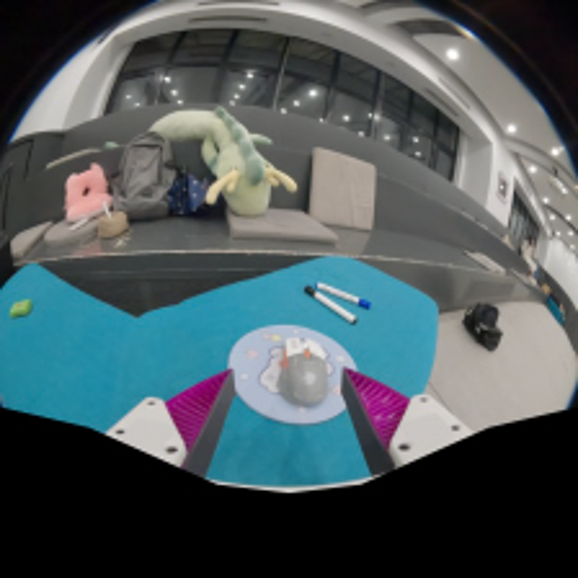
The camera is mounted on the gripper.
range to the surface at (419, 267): 103.5 centimetres
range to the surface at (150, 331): 32.7 centimetres
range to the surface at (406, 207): 153.1 centimetres
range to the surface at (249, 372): 29.8 centimetres
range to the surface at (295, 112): 206.9 centimetres
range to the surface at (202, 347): 32.5 centimetres
